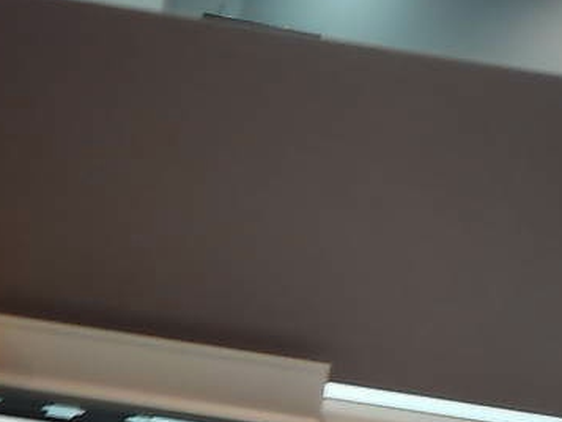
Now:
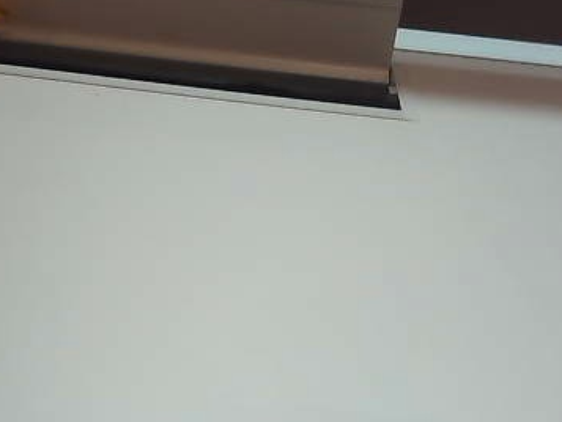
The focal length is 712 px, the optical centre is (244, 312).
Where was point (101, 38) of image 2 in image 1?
[70, 383]
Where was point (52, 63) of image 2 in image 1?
[25, 411]
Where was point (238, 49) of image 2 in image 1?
[190, 397]
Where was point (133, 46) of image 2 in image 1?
[98, 391]
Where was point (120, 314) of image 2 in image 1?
out of view
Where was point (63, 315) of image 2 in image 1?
out of view
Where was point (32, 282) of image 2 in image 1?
out of view
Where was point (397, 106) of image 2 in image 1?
out of view
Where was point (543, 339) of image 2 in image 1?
out of view
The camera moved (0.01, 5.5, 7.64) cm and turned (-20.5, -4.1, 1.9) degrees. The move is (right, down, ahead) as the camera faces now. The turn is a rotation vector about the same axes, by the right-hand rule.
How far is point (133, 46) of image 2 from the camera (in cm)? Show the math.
In image 1: (98, 391)
Lens distortion: small
Without the rotation = (98, 391) rotated by (20.5, 4.1, -1.9) degrees = (147, 137)
Disparity in y = 137 − 46 = 91 px
Pixels from centre = 137 − 312 = -175 px
Depth = (focal length × move down − pixels from centre × move ahead) / disparity = (712 × 5.5 − (-175) × 7.64) / 91 = (3916 − (-1337)) / 91 = 5253 / 91 = 57.7 cm
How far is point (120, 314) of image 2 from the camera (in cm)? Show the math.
In image 1: out of view, so can't triangulate
Estimated depth ≈ 31.5 cm
